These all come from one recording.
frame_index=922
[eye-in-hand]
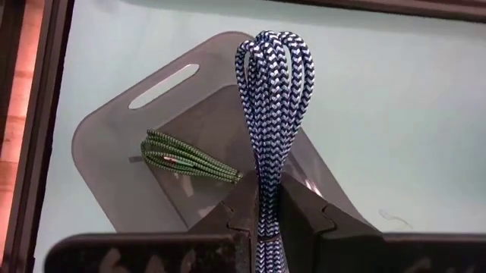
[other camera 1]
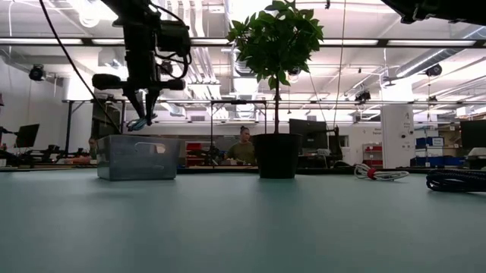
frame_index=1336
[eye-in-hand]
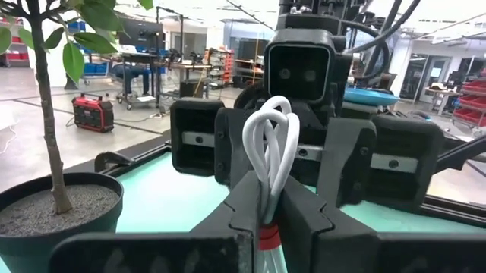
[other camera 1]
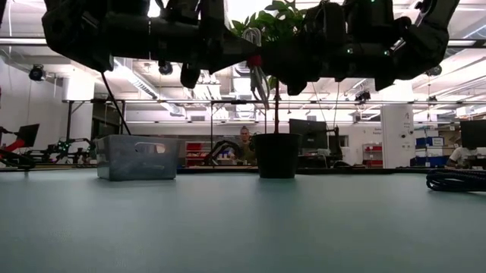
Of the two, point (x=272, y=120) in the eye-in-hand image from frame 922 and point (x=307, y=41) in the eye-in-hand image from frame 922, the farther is point (x=307, y=41) in the eye-in-hand image from frame 922.
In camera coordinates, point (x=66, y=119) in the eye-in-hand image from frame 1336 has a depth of 3.375 metres.
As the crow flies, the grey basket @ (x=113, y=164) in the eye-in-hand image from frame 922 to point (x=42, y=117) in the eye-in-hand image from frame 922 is 0.075 metres.
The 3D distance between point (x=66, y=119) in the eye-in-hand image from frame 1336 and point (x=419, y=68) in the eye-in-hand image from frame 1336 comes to 5.845 metres.
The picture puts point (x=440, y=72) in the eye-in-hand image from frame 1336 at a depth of 4.396 metres.
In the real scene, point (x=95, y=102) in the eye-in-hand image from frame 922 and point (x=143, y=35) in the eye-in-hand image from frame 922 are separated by 0.078 metres, point to point.
